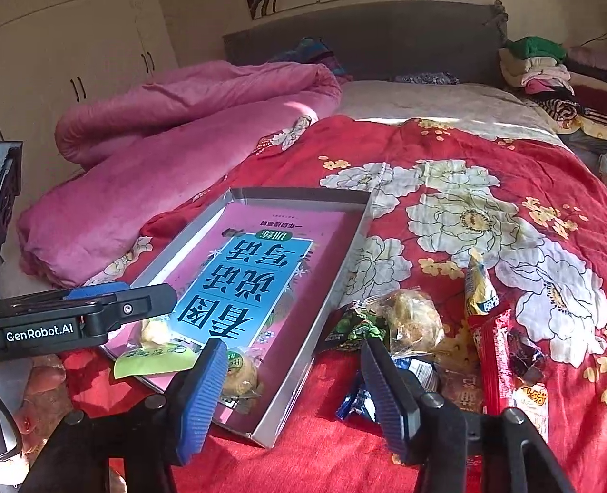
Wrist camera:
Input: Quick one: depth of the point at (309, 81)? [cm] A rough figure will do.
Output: 91 cm
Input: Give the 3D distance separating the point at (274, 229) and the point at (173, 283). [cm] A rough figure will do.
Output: 15 cm
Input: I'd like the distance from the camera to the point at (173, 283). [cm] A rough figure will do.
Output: 33 cm
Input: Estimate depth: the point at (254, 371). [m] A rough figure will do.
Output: 0.21 m
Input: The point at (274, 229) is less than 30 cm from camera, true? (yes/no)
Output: no
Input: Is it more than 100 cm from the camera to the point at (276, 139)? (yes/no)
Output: no
